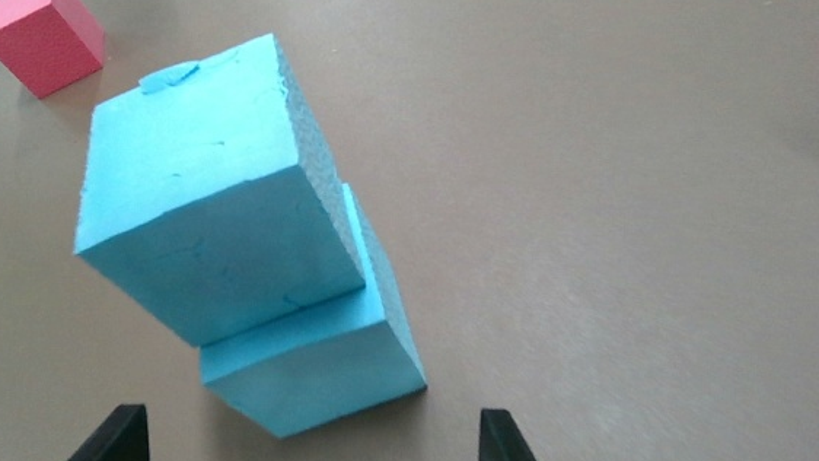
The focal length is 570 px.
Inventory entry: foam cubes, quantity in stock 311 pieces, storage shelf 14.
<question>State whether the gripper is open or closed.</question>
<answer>Open</answer>
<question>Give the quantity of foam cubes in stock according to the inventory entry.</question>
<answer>311 pieces</answer>
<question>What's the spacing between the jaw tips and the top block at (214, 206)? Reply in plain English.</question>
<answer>Approximately 72 mm.</answer>
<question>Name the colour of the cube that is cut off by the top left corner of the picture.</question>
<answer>The cube in the top left corner is pink.</answer>
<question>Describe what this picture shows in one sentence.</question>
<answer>Two foam-like cubes are stacked slightly askew on a plain brownish-grey surface, with another cube partly visible in the top left corner and two dark gripper fingertips at the bottom edge.</answer>
